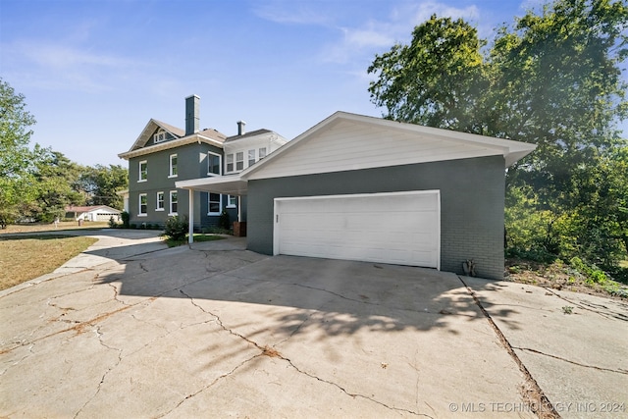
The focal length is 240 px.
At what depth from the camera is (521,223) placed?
473 inches

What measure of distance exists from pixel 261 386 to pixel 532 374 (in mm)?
2488

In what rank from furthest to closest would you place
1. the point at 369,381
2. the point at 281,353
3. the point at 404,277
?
the point at 404,277, the point at 281,353, the point at 369,381

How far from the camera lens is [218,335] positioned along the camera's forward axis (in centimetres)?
301

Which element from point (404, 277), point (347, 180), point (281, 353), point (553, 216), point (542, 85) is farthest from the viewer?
point (553, 216)

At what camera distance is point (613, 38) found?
7977 millimetres

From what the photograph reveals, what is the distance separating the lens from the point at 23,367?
8.38 feet

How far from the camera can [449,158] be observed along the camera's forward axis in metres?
5.82

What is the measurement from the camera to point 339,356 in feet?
8.28

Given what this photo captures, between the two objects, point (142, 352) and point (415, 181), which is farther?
point (415, 181)

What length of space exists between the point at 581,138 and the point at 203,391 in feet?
46.3

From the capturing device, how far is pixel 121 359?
2.58 m

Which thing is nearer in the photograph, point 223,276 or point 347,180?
point 223,276

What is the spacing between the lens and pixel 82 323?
3.50 metres

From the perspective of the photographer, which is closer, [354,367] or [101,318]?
[354,367]

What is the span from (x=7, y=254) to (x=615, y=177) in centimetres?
2175

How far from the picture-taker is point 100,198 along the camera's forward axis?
47125mm

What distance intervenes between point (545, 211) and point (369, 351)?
13.6m

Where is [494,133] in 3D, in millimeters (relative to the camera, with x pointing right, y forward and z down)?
(7603, 10203, -3190)

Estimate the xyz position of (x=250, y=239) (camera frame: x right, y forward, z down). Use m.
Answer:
(-2.27, 8.68, 1.09)

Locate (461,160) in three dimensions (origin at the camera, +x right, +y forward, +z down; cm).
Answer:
(349, 571, -116)

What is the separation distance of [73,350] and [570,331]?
20.0 ft

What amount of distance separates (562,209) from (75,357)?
15.3 meters
